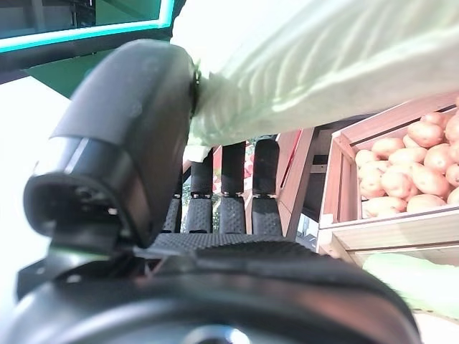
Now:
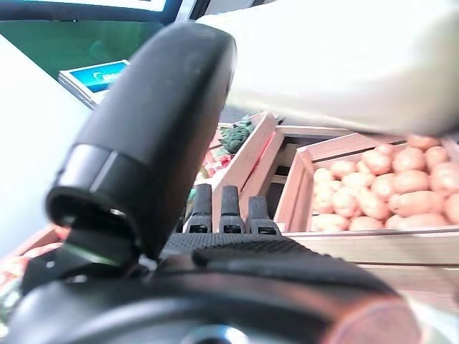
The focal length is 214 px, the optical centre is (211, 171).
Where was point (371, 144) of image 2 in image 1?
[415, 115]
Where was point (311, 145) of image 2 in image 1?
[347, 128]
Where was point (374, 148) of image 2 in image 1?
[419, 119]
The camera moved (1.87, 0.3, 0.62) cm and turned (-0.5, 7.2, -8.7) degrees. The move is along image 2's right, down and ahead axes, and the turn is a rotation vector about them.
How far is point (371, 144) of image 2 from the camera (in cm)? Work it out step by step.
Same point in image 1: (415, 115)
Lens distortion: small
Without the rotation = (415, 115) rotated by (0.5, -7.2, 8.7) degrees = (375, 145)
Parallax in x = 375 - 371 = 4 px, too small to triangulate
Depth ≈ 58.5 cm
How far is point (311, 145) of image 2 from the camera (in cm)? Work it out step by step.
Same point in image 1: (347, 128)
Lens distortion: small
Without the rotation = (347, 128) rotated by (0.5, -7.2, 8.7) degrees = (317, 147)
Parallax in x = 317 - 311 = 6 px, too small to triangulate
Depth ≈ 66.8 cm
